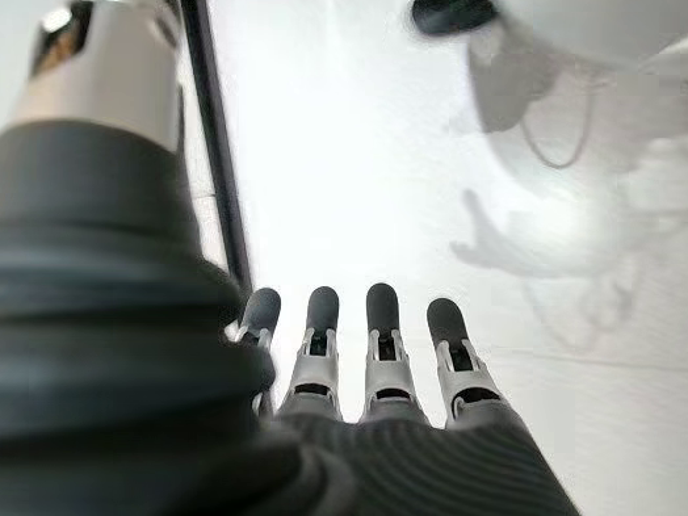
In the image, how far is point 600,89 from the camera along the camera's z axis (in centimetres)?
52.8

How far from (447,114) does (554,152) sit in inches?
6.15

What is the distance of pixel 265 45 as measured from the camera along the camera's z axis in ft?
2.211

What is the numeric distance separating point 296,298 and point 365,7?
0.508m

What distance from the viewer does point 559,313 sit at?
636 mm

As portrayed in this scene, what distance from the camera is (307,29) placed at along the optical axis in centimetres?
64.1

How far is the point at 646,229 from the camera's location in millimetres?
557

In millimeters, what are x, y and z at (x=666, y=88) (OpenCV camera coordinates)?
(386, -205, 498)

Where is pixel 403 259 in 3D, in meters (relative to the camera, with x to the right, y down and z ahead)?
(0.100, 0.001, 0.694)

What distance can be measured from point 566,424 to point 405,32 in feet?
2.104

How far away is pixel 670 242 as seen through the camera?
0.549 metres

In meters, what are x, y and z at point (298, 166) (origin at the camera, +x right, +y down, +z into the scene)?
(-0.080, -0.163, 0.713)

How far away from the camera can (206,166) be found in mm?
707

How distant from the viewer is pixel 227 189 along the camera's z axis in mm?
757

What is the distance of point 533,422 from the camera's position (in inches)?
27.23

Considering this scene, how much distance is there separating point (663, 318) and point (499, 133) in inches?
12.75

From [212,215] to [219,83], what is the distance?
0.243 metres

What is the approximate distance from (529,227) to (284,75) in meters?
0.462
